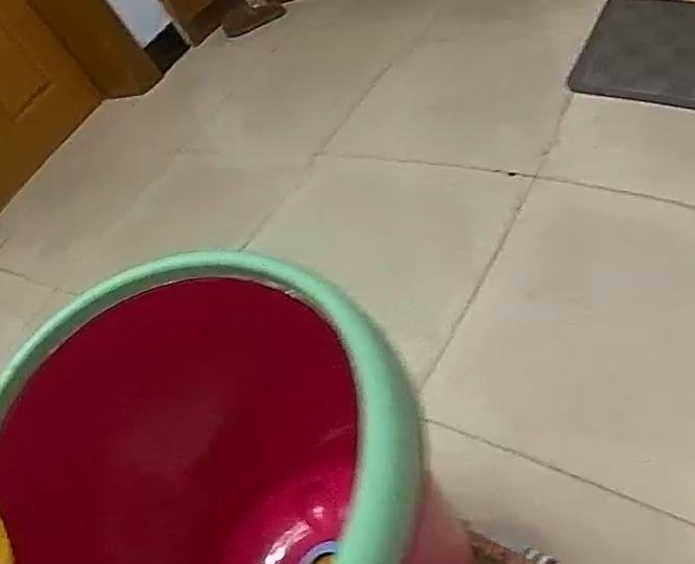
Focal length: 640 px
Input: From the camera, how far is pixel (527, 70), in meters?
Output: about 1.327 meters
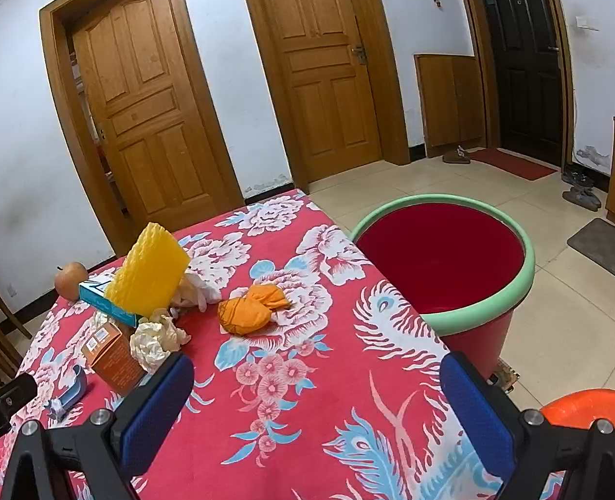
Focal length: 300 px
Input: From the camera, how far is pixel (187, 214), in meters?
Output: about 2.098 meters
